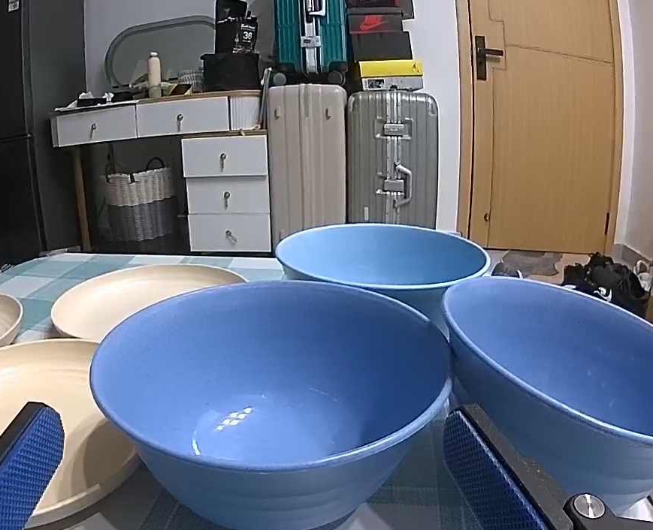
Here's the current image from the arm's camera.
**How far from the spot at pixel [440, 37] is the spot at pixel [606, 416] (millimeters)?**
2317 millimeters

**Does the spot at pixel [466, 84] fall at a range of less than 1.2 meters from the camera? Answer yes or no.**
no

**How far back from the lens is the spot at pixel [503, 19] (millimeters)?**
2090 millimeters

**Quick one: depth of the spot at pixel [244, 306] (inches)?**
12.3 inches

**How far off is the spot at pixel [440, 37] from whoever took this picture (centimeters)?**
214.9 centimeters

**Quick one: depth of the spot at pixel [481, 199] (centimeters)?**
244.4 centimeters

